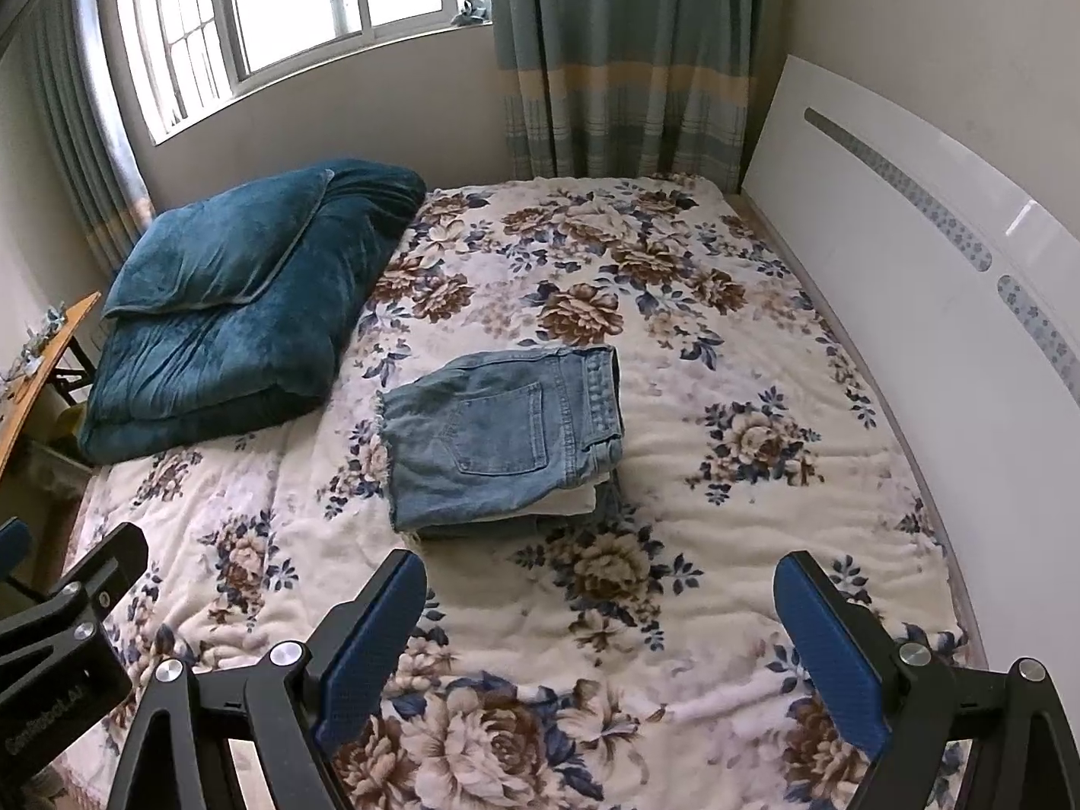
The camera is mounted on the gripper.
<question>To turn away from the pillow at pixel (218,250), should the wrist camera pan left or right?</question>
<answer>right</answer>
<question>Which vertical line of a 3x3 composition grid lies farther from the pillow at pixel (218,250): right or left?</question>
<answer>right</answer>
